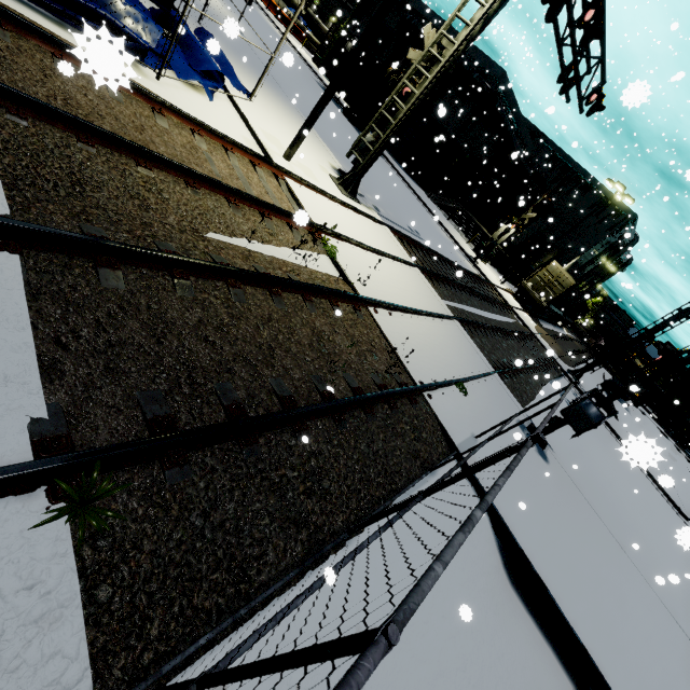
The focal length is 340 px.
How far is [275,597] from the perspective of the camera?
2713 mm

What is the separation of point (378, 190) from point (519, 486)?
1640 cm

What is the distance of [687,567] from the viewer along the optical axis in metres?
13.1

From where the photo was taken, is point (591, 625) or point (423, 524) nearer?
point (423, 524)

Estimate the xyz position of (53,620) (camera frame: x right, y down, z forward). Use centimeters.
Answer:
(-154, 145, 182)

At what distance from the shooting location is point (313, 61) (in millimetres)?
42062

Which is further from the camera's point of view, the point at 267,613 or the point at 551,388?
the point at 551,388

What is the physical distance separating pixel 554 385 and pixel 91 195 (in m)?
8.68

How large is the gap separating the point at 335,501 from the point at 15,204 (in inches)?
166

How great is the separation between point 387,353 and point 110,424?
15.7 ft

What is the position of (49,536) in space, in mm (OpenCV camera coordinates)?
(-1670, 1080, 1946)

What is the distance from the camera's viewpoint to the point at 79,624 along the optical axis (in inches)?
73.4

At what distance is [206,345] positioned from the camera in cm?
366

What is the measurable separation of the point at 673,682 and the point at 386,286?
9.17 metres

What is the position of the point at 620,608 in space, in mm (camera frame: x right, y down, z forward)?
(5137, 4916, 6434)

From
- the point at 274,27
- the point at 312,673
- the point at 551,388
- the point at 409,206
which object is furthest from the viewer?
the point at 274,27

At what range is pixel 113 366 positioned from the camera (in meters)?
2.86

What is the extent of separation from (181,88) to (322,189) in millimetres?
4113

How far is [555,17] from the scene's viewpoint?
10.9 meters

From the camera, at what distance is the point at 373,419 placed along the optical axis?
486cm

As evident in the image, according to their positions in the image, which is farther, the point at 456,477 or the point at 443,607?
the point at 443,607

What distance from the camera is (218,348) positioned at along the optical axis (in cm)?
374

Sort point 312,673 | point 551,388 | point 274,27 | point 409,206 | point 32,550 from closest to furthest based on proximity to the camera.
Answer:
1. point 32,550
2. point 312,673
3. point 551,388
4. point 409,206
5. point 274,27
